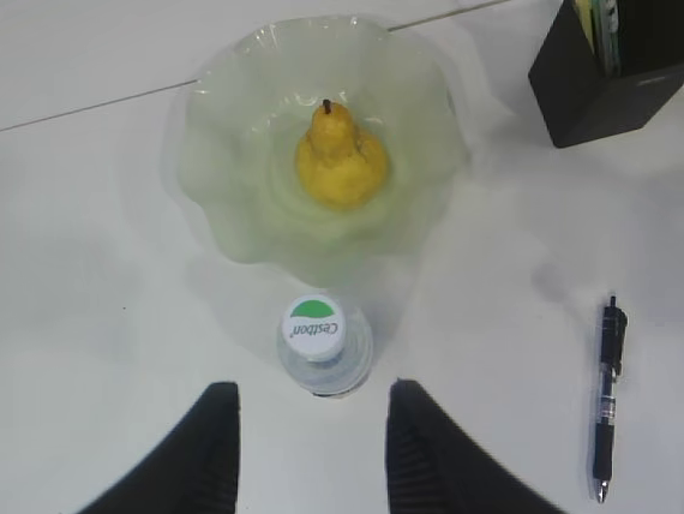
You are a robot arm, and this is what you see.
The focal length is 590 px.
Which side of the black pen holder seen at (607, 89) do I nudge, right or left, so it ends up closer to the middle of the image? Answer: right
Suppose a robot must pull the black pen holder seen at (607, 89), not push it, so it lines up with the image centre. Which side of the black pen holder seen at (607, 89) should the gripper hold, left or right? Answer: left
Laying a cloth over one half of the frame, right or left, which half leaves the part of the wavy pale-green plate seen at (228, 204) uncovered? Answer: right
